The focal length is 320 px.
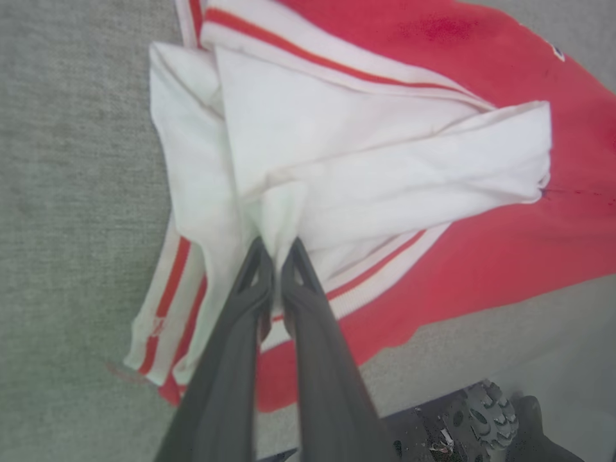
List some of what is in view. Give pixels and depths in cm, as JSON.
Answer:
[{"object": "white sleeve", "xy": [385, 167], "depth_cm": 13.6}]

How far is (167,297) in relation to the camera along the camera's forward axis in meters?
0.111

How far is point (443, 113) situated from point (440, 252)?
0.072 m

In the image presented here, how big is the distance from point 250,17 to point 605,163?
25.9 centimetres

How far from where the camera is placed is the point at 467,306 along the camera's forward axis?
194 mm

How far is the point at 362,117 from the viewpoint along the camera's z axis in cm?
13.8

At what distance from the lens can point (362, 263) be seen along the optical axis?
0.482 ft

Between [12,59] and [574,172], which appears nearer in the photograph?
[12,59]

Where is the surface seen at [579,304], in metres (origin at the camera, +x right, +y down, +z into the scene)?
(0.219, 0.059, 0.257)

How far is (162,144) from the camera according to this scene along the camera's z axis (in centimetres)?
10.4

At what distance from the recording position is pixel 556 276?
233 mm

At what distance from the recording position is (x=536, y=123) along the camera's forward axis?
6.74 inches

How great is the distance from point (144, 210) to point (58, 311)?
0.041 m

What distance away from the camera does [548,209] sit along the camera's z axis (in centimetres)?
20.5

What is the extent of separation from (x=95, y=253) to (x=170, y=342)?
1.62 inches

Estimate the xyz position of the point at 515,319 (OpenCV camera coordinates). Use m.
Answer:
(0.144, 0.062, 0.223)

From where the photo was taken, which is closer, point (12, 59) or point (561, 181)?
point (12, 59)
